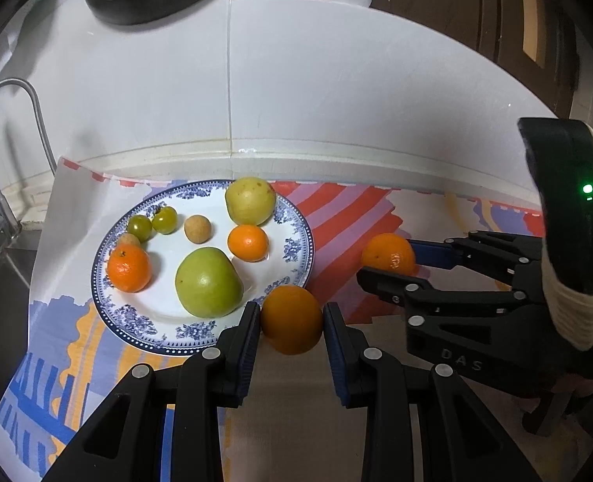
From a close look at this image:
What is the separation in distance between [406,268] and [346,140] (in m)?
0.194

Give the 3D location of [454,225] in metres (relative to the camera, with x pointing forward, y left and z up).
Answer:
(0.280, -0.217, 0.023)

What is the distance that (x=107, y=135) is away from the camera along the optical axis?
24.0 centimetres

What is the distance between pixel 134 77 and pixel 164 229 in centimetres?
20.4

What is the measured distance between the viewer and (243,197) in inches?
8.35

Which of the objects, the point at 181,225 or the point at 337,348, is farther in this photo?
the point at 181,225

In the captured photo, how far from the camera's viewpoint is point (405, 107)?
24.8 cm

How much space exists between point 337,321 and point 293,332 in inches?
0.79

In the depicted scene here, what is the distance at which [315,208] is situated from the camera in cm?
27.6

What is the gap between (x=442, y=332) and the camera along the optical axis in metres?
0.082

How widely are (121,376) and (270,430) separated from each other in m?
0.111

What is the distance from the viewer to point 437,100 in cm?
23.5

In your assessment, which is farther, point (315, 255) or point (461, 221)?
point (461, 221)

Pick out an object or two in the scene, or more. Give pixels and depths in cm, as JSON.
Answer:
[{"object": "white tiled wall", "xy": [294, 99], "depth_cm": 24.5}, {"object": "blue-patterned plate", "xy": [138, 322], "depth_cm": 14.3}, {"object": "green apple", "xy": [208, 282], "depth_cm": 14.1}, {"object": "yellow pear", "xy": [250, 201], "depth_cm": 21.3}]

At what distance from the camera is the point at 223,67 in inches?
8.29

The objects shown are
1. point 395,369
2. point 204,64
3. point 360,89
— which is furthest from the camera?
point 360,89

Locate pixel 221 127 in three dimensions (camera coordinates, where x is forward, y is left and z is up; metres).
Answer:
(0.262, 0.091, 0.140)

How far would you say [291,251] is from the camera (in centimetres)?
21.0
